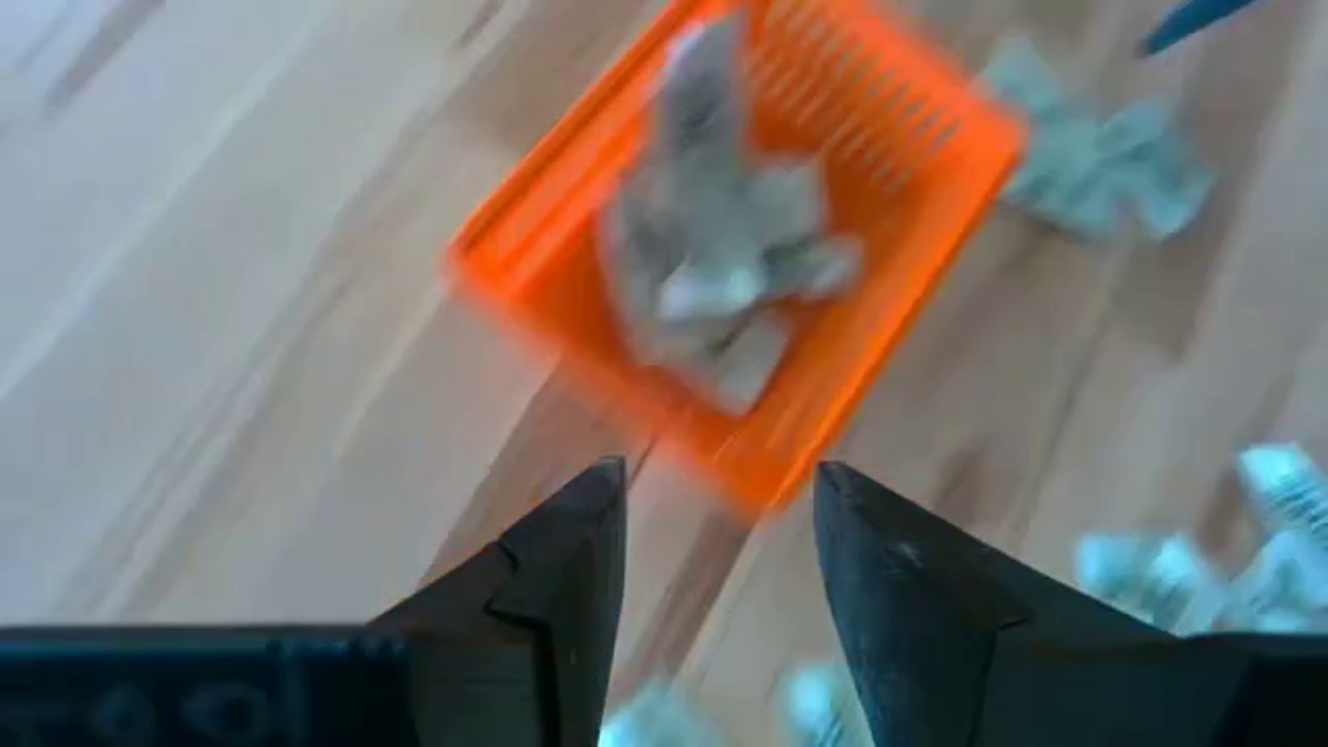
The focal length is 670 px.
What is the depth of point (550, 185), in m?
0.20
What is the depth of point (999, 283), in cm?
26.8
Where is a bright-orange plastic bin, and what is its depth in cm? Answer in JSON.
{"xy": [864, 100], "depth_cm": 23.6}
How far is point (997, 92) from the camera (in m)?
0.28
